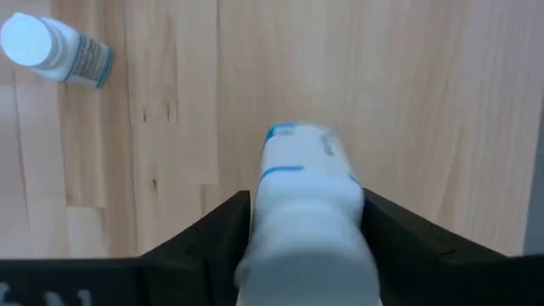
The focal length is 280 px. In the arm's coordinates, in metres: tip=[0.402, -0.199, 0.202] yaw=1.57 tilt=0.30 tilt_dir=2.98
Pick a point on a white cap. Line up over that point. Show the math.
White cap: pixel (27, 42)
Spot straight below the gripper: (300, 200)
Error right in the picture ~ -0.196 m
Error up in the picture ~ 0.099 m
Picture right, in the arm's axes = (cos(yaw), sin(yaw)) = (cos(1.57), sin(1.57)) = (0.001, 1.000)
Picture up, in the arm's axes = (-sin(yaw), cos(yaw)) = (-1.000, 0.001)
Move = error right * picture right + error up * picture up = -0.196 * (0.001, 1.000) + 0.099 * (-1.000, 0.001) = (-0.099, -0.196) m
Target = tip + move = (0.402, -0.199) + (-0.099, -0.196) = (0.303, -0.395) m
Distance to move = sqrt((-0.099)**2 + (-0.196)**2) = 0.220 m
Lined up before moving (within 0.02 m)? 0.220 >= 0.02, so no
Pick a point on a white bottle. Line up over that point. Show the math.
White bottle: pixel (44, 45)
Spot straight below the gripper: (300, 200)
Error right in the picture ~ -0.184 m
Error up in the picture ~ 0.097 m
Picture right, in the arm's axes = (cos(yaw), sin(yaw)) = (cos(1.57), sin(1.57)) = (0.001, 1.000)
Picture up, in the arm's axes = (-sin(yaw), cos(yaw)) = (-1.000, 0.001)
Move = error right * picture right + error up * picture up = -0.184 * (0.001, 1.000) + 0.097 * (-1.000, 0.001) = (-0.097, -0.184) m
Target = tip + move = (0.402, -0.199) + (-0.097, -0.184) = (0.305, -0.383) m
Distance to move = sqrt((-0.097)**2 + (-0.184)**2) = 0.208 m
Lined up before moving (within 0.02 m)? 0.208 >= 0.02, so no
